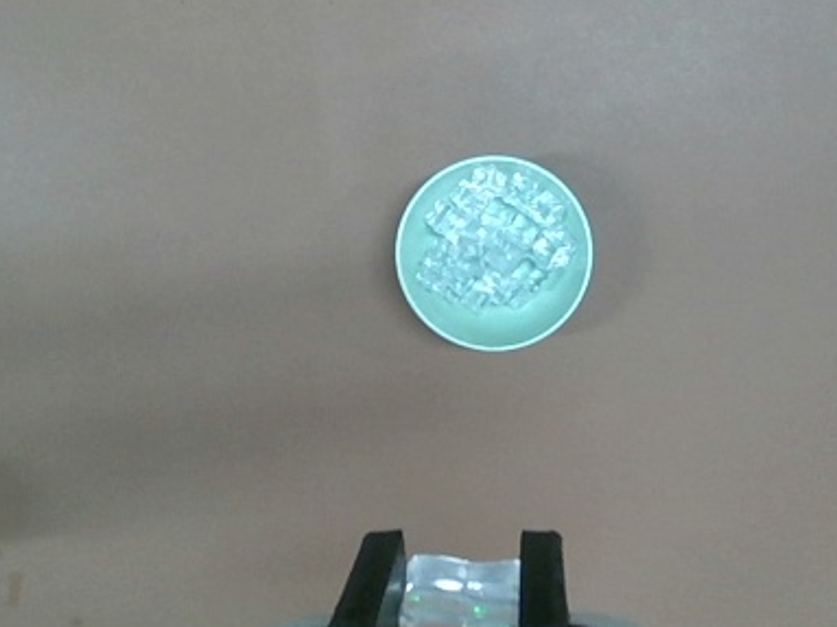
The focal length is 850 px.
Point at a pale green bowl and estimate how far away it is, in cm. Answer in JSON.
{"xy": [494, 330], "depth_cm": 60.6}
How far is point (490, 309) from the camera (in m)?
0.611
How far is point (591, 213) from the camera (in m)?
0.628
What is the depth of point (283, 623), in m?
0.676
